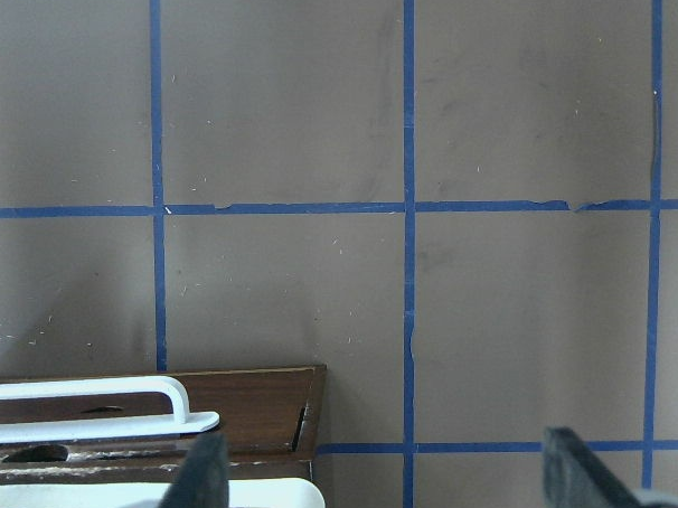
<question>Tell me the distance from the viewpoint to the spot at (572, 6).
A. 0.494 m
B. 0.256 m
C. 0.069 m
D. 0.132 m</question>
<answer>A.</answer>
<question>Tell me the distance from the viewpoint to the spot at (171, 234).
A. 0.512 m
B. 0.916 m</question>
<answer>A.</answer>
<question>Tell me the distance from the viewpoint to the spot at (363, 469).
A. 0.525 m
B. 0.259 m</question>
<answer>A.</answer>
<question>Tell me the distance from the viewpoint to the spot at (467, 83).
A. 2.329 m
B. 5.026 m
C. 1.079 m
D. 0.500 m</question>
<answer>D.</answer>
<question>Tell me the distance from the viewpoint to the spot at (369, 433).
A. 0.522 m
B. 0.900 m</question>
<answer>A.</answer>
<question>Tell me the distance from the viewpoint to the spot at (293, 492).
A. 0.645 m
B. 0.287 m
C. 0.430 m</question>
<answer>B.</answer>
